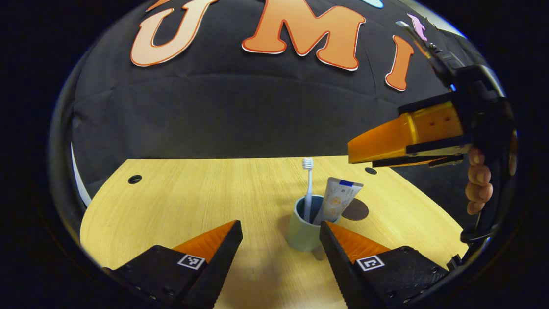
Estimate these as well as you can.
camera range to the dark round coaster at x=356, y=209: 36.6 cm
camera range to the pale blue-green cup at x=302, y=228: 21.9 cm
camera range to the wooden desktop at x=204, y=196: 36.8 cm
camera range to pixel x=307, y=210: 25.6 cm
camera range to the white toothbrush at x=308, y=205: 25.7 cm
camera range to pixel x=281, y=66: 38.2 cm
